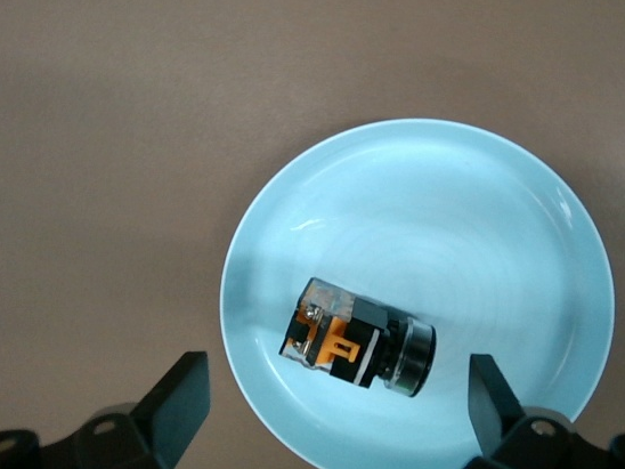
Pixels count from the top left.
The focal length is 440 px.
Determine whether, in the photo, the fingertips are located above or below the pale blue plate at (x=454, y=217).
below
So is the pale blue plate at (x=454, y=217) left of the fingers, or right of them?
right
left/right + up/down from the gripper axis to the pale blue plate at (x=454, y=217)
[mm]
right by 53 and up by 54
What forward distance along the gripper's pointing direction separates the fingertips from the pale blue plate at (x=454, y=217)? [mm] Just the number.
56
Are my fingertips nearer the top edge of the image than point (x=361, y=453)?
yes
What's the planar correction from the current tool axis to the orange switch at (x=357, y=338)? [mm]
right by 6 and up by 3
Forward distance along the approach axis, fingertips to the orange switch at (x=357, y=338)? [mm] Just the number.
32
